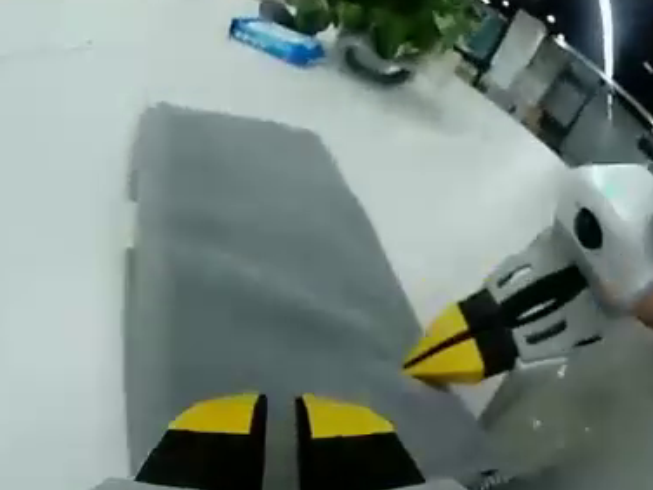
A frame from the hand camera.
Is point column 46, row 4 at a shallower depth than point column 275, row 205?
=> No
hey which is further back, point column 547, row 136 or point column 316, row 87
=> Point column 547, row 136
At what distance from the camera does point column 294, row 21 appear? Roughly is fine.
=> 64 centimeters
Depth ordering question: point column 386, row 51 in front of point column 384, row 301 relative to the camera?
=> No
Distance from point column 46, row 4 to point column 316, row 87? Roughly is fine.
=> 56 centimeters
